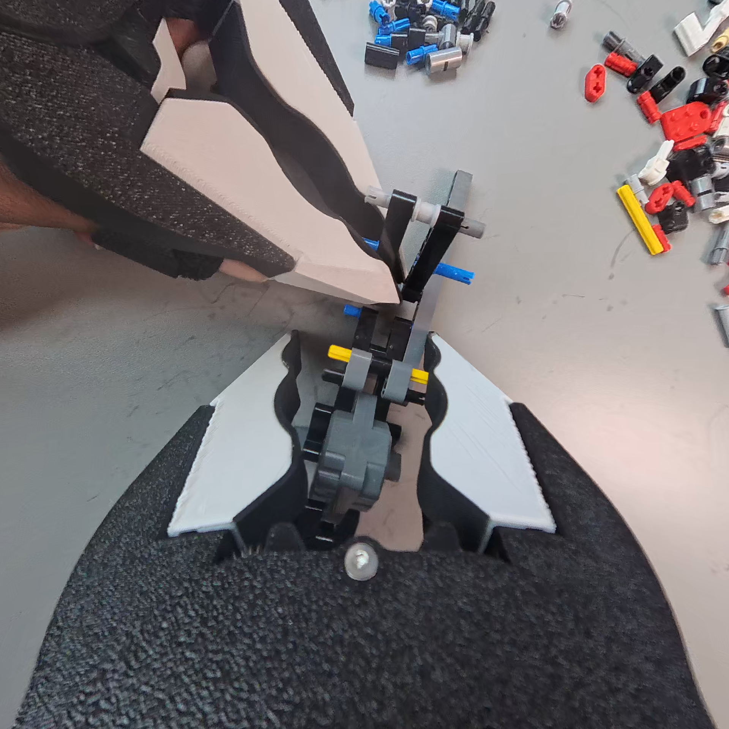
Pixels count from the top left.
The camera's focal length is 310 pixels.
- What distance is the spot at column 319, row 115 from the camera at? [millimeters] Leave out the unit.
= 94
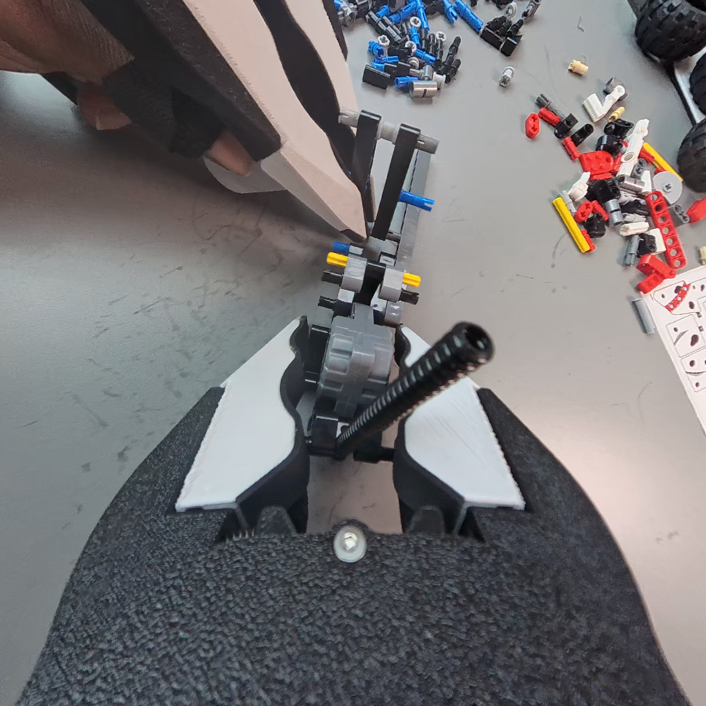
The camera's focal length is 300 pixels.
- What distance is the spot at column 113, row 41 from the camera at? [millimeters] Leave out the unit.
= 84
